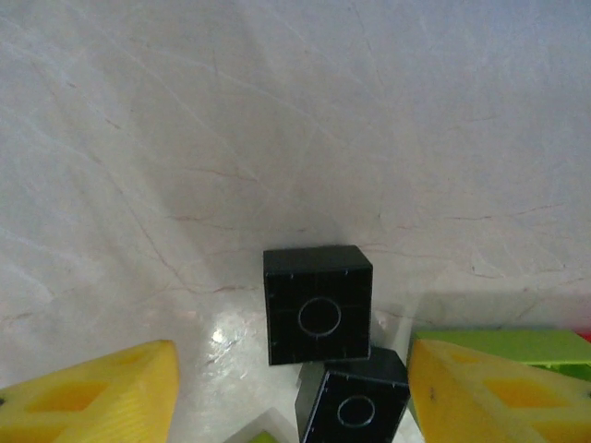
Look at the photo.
Pixel column 449, row 308 sits 13.8 centimetres from the camera.
Measured in 3D, the distance from pixel column 588, row 113 to pixel column 366, row 181 is 8.0 centimetres.
The distance from the camera to pixel column 259, row 22 comes out to 10.7 centimetres.
Pixel column 282, row 394 appears at a camera distance of 14.2 centimetres.
Between pixel column 282, row 394 and pixel column 259, row 22, the distance is 13.2 centimetres.
In the real scene, pixel column 338, row 163 and pixel column 516, row 146 are separated by 6.3 centimetres, point to point.
